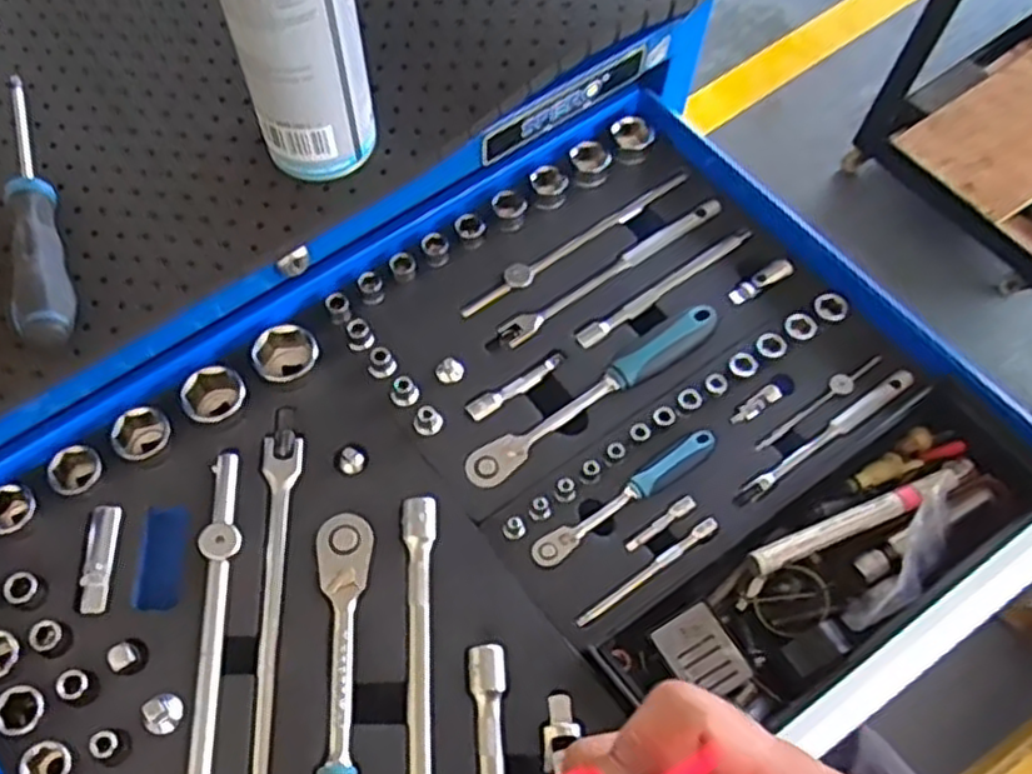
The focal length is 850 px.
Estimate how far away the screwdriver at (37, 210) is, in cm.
48.5
